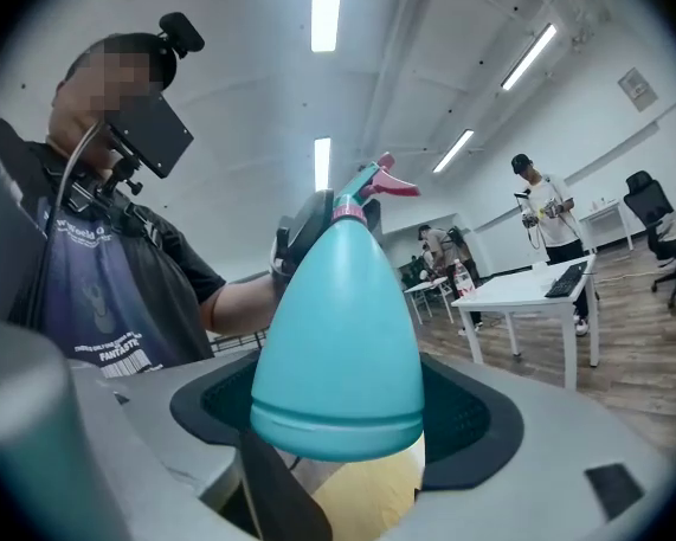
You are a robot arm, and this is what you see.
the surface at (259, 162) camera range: 3.64 m
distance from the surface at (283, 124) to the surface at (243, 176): 1.73 m
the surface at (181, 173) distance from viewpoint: 2.95 m
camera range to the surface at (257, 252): 5.05 m
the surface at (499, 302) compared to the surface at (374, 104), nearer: the surface at (499, 302)
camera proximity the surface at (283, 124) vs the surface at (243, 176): the surface at (283, 124)
